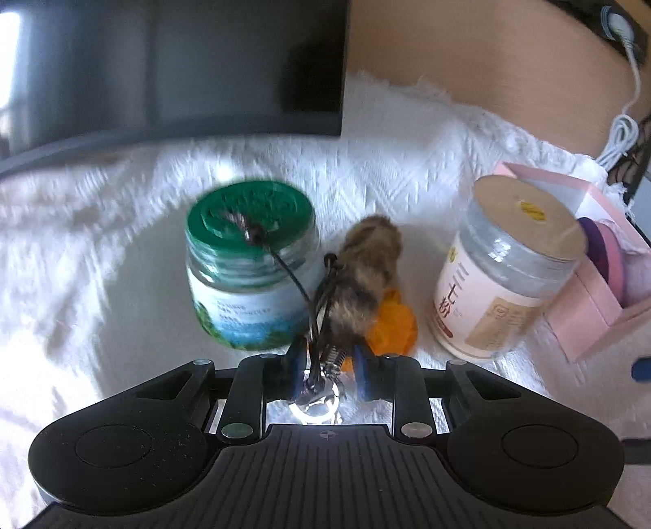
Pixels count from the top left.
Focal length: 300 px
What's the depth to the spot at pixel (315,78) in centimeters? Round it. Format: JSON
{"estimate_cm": 19}
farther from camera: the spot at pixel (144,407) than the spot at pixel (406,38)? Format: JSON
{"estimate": false}
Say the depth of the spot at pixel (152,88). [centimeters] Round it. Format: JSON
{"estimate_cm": 18}
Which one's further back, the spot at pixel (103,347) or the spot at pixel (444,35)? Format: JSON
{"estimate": "spot at pixel (444,35)"}
